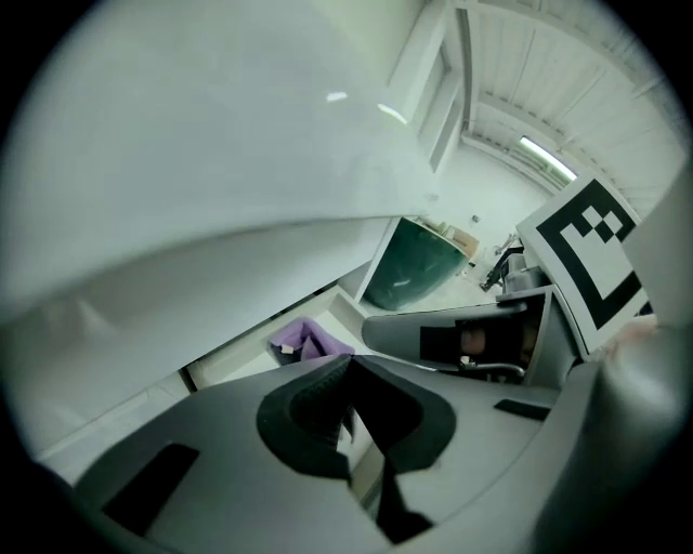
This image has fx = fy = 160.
does the surface at (466, 201) sit further than 6000 mm away from the lens -> No.
How far back from the lens is the surface at (261, 291)? Reply in plain English. -> That's 96 mm.
I want to know how far the surface at (485, 337) is from the camera. Reply in plain English. -> 65 mm.
From the camera's point of view, is the surface at (245, 255) or the surface at (431, 251) farther away? Reply in plain English. -> Probably the surface at (431, 251).
Depth reading at the surface at (258, 253)? Reply in plain English. -> Close to 77 mm.
how far away is the surface at (332, 240) from the camera in this shot
Reply in plain English. -> Roughly 132 mm from the viewpoint.
